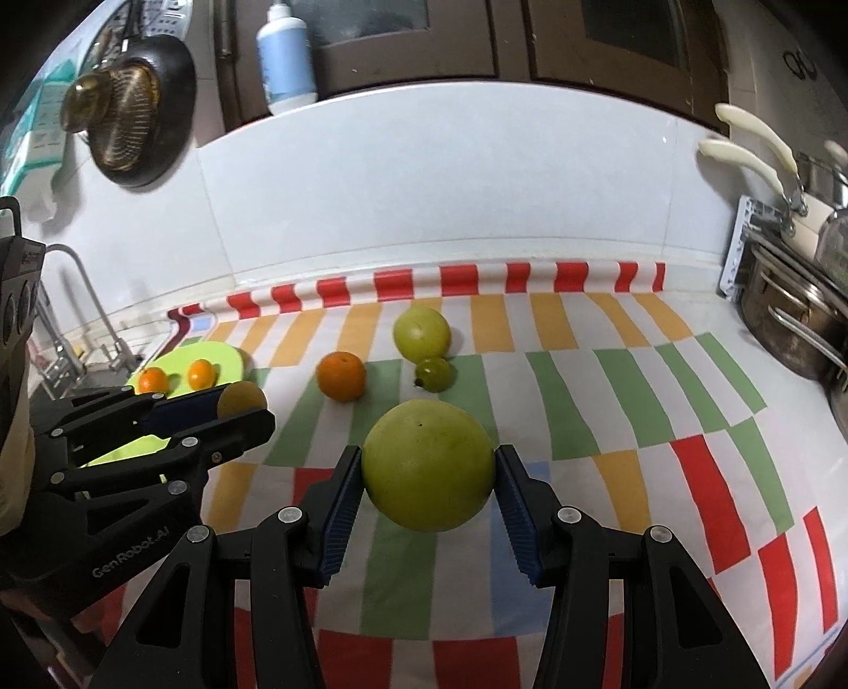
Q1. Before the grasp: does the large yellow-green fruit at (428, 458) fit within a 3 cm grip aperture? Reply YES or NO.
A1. NO

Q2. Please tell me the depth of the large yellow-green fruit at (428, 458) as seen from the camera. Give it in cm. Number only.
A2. 9.6

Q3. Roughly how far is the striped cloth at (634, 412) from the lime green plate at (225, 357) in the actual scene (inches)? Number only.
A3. 15.5

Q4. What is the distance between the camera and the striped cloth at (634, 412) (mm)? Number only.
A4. 221

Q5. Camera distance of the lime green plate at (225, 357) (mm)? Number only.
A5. 304

